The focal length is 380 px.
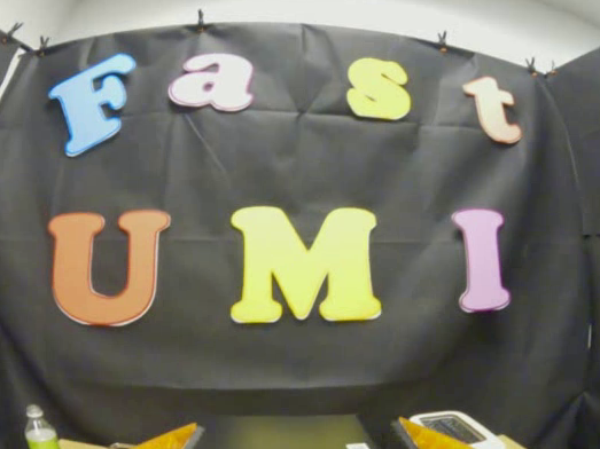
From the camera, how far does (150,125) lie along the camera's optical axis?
93.3 cm

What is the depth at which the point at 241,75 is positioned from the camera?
101.2 cm

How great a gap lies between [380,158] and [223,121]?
427 millimetres

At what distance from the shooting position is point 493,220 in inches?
36.14

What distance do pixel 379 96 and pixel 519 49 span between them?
80.8 cm

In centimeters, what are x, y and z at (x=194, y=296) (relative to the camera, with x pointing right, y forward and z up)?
(-23.7, 80.4, -17.8)

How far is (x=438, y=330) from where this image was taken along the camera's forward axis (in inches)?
31.91

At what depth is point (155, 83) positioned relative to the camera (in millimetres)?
977

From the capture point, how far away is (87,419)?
2.199 feet

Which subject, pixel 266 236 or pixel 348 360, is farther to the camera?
pixel 266 236

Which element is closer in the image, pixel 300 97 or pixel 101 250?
pixel 101 250

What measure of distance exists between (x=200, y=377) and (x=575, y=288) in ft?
3.502

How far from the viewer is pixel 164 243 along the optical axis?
83.9 centimetres

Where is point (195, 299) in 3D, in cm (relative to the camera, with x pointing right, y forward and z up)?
(-23.4, 80.1, -18.7)

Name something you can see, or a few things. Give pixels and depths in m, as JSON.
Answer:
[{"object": "small green bottle", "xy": [46, 444], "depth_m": 0.423}]

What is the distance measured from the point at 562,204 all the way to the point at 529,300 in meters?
0.379

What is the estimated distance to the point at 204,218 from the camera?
2.867ft

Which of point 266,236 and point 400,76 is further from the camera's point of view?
point 400,76
